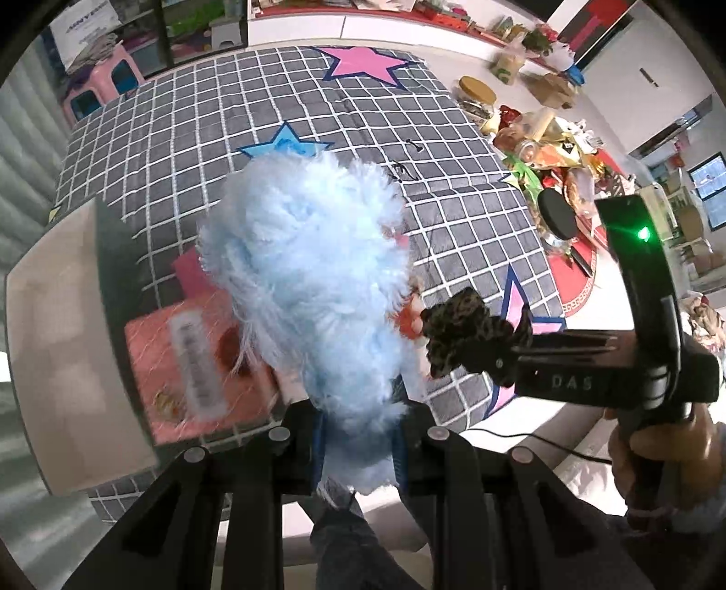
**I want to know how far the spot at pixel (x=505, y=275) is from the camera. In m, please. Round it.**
0.37 m.

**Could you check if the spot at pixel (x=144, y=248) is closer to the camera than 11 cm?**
No.

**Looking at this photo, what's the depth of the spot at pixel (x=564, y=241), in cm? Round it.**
44 cm.

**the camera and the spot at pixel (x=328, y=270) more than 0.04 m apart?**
Yes.

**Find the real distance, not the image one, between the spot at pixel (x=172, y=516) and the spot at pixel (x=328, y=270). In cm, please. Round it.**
9 cm.

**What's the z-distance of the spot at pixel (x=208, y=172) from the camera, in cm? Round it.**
31 cm.

